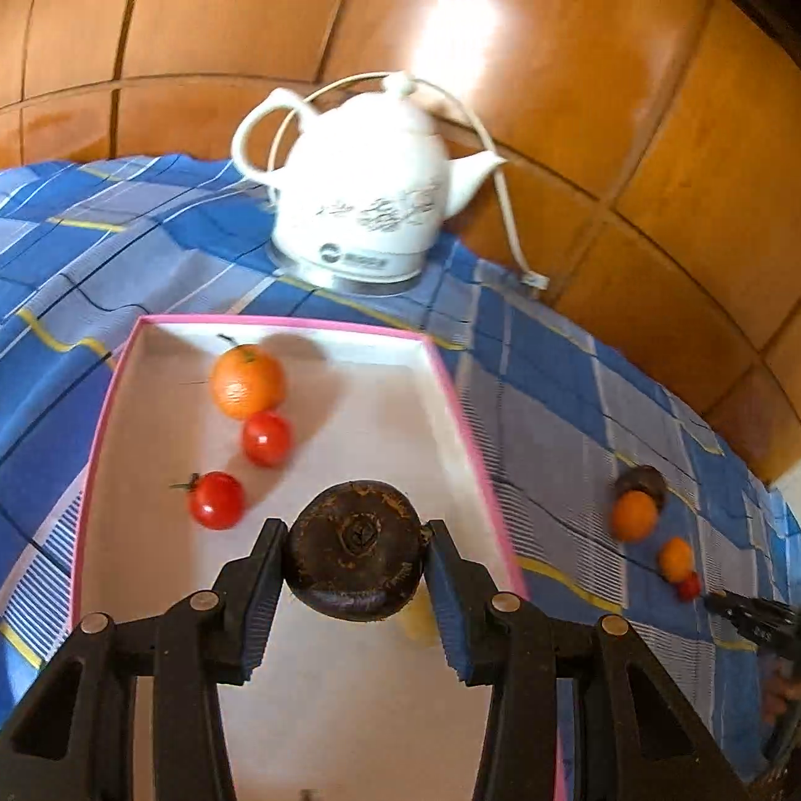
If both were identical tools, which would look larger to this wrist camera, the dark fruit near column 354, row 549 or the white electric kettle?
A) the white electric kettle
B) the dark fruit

B

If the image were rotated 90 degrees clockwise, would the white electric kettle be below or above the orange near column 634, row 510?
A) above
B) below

A

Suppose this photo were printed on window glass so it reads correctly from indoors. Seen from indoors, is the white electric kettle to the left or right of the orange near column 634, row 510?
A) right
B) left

B

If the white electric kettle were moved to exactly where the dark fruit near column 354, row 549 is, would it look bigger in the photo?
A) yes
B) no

A

